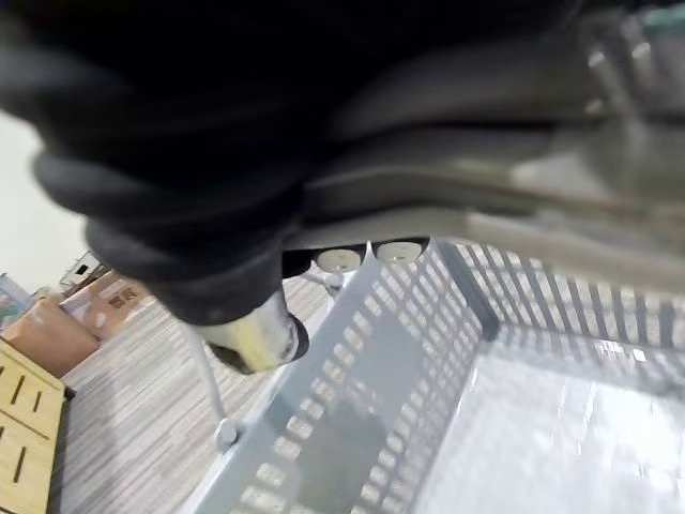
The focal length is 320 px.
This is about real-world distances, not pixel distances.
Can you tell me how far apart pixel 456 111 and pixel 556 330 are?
295mm

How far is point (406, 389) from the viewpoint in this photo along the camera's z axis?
26.5 cm

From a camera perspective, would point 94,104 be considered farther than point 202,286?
No

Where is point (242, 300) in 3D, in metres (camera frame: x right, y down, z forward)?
(-0.021, 0.007, 0.074)

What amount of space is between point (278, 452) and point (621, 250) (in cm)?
17.3

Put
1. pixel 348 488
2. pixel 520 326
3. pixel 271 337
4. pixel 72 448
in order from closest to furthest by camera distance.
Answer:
pixel 271 337, pixel 348 488, pixel 520 326, pixel 72 448

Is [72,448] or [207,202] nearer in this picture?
[207,202]

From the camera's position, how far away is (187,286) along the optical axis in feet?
0.22

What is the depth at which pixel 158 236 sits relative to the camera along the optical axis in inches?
2.35

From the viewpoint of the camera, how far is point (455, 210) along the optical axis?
75 mm

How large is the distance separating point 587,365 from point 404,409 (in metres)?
0.16

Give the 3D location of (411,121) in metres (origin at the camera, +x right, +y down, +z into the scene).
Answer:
(0.015, -0.030, 0.065)

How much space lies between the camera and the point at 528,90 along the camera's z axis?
5.7cm

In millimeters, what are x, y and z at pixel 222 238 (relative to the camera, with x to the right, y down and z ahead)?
(-22, -6, 64)

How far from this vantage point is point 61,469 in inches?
50.77

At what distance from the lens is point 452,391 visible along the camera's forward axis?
0.960 ft

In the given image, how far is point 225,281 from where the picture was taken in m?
0.07

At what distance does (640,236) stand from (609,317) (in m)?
0.25

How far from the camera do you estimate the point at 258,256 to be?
69 mm

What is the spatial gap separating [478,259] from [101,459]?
5.235ft

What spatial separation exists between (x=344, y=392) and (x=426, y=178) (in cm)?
17.9

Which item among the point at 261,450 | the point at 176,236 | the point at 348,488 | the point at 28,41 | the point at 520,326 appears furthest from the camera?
the point at 520,326

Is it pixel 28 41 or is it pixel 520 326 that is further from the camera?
pixel 520 326
